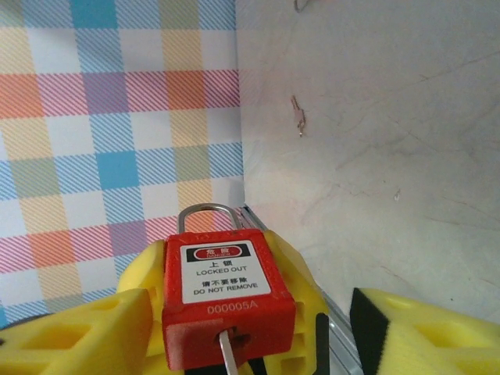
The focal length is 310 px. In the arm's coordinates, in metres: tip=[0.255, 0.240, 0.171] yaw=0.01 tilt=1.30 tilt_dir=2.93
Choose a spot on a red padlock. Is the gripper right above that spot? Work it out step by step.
Red padlock: at (224, 285)
Spot straight below the gripper: (251, 304)
Gap right in the image ≈ -0.004 m
Gap up in the image ≈ 0.005 m
Image right, in the arm's axes = (cos(yaw), sin(yaw)) = (cos(0.01), sin(0.01)) = (1.000, 0.010)
Image up, in the arm's axes = (-sin(yaw), cos(yaw)) = (-0.010, 1.000)
Move = gap right * image right + gap up * image up = -0.004 * (1.000, 0.010) + 0.005 * (-0.010, 1.000) = (-0.004, 0.005) m
New position = tip + move = (0.255, 0.240) + (-0.004, 0.005) = (0.251, 0.245) m
Distance to move = sqrt((-0.004)^2 + 0.005^2) = 0.006 m
Lined up (within 0.02 m)? 0.006 < 0.02, so yes
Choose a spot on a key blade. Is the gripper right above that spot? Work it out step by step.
Key blade: at (230, 362)
Spot straight below the gripper: (251, 304)
Gap right in the image ≈ 0.009 m, ignoring height (the point only appears left of the landing spot because of the viewpoint)
Gap up in the image ≈ -0.012 m
Image right, in the arm's axes = (cos(yaw), sin(yaw)) = (cos(0.01), sin(0.01)) = (1.000, 0.010)
Image up, in the arm's axes = (-sin(yaw), cos(yaw)) = (-0.010, 1.000)
Move = gap right * image right + gap up * image up = 0.009 * (1.000, 0.010) + (-0.012) * (-0.010, 1.000) = (0.009, -0.012) m
New position = tip + move = (0.255, 0.240) + (0.009, -0.012) = (0.264, 0.228) m
Distance to move = sqrt(0.009^2 + (-0.012)^2) = 0.015 m
Lined up (within 0.02 m)? 0.015 < 0.02, so yes
